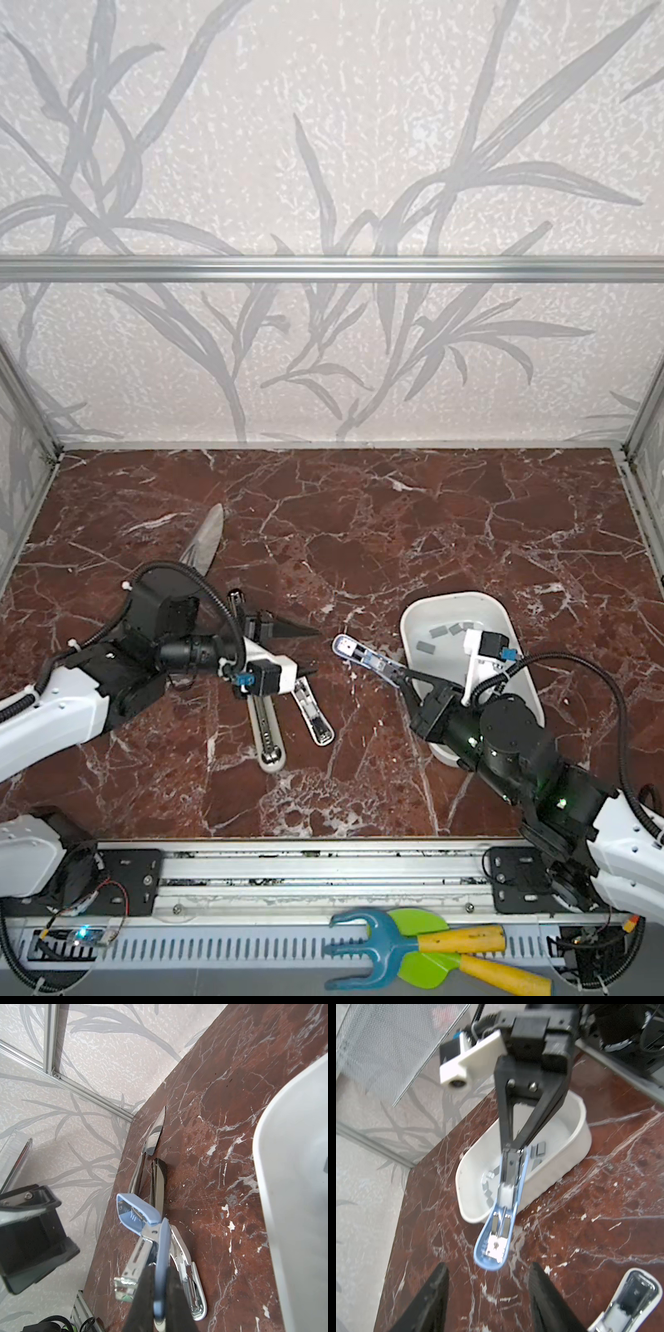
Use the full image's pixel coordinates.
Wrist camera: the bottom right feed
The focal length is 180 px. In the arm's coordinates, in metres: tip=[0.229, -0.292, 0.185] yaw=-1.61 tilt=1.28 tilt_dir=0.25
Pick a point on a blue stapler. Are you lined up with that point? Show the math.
Blue stapler: pixel (497, 1233)
Spot straight below the gripper: (603, 1302)
Error right in the picture ≈ -0.029 m
Error up in the picture ≈ 0.039 m
Picture right, in the arm's axes = (cos(yaw), sin(yaw)) = (cos(-1.61), sin(-1.61)) = (-0.039, -0.999)
Picture up, in the arm's axes = (-sin(yaw), cos(yaw)) = (0.999, -0.039)
Move = error right * picture right + error up * picture up = -0.029 * (-0.039, -0.999) + 0.039 * (0.999, -0.039) = (0.040, 0.027) m
New position = tip + move = (0.229, -0.292) + (0.040, 0.027) = (0.269, -0.265) m
Length of the move = sqrt(0.040^2 + 0.027^2) = 0.048 m
Lined up (within 0.02 m)? 0.048 >= 0.02, so no
